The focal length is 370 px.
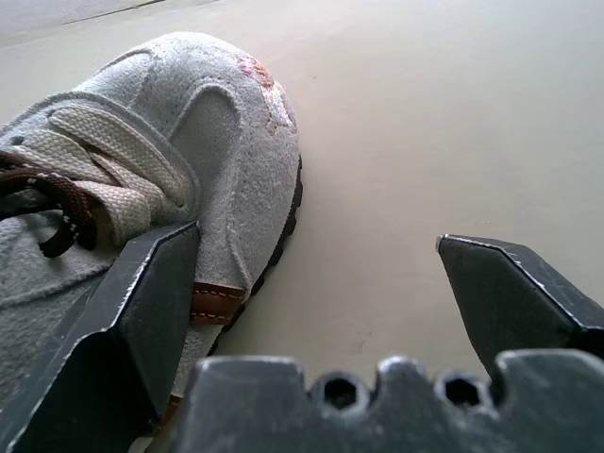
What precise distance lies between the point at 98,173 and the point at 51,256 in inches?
0.98

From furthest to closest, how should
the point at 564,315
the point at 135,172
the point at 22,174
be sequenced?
the point at 135,172, the point at 22,174, the point at 564,315

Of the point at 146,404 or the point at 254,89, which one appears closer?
the point at 146,404

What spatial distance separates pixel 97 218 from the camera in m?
0.09

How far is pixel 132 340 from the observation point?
0.06 meters

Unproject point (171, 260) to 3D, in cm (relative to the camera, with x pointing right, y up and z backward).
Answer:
(-2.6, -0.7, -7.6)

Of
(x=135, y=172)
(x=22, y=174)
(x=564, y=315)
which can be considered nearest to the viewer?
(x=564, y=315)

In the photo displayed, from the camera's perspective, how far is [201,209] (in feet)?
0.35

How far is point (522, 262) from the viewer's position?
73 millimetres

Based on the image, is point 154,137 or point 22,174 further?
point 154,137

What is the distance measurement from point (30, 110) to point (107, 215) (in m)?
0.04

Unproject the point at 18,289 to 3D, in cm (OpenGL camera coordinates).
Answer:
(-5.8, -1.3, -7.8)

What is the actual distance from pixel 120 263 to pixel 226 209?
1.46 inches

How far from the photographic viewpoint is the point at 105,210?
0.09 metres

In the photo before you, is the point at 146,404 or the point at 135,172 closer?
the point at 146,404

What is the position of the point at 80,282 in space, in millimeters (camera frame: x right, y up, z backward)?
(-47, -12, -80)

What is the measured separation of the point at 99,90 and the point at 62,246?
5.1cm

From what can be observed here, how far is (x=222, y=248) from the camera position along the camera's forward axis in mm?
100

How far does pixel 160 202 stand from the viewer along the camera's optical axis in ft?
0.34

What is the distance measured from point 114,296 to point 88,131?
0.06 m

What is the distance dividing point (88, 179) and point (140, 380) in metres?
0.06

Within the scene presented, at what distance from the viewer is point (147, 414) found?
0.216 ft

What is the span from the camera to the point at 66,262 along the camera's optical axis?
0.08 m
